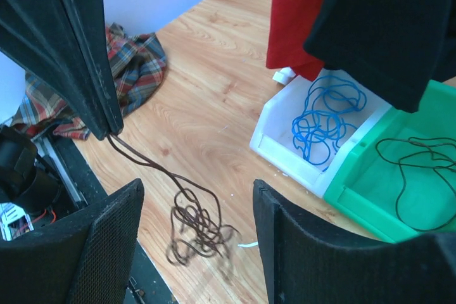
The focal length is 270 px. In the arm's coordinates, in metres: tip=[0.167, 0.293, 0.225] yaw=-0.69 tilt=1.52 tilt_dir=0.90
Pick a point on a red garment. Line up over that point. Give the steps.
Red garment: at (295, 12)
Spot straight below the gripper: (249, 277)
Error right in the picture ≈ 0.090 m
Error up in the picture ≈ 0.210 m
Picture right, in the arm's axes = (cos(yaw), sin(yaw)) = (cos(-0.69), sin(-0.69)) = (0.771, -0.637)
Picture up, in the arm's axes = (-sin(yaw), cos(yaw)) = (0.637, 0.771)
Move = error right × picture right + error up × picture up = 0.090 × (0.771, -0.637) + 0.210 × (0.637, 0.771) = (0.203, 0.105) m
Goal = tip + move = (0.167, 0.293) + (0.203, 0.105) = (0.370, 0.398) m
Length of the move = √(0.203² + 0.105²) = 0.229 m
Lined up before the move (within 0.02 m)? 0.229 ≥ 0.02, so no
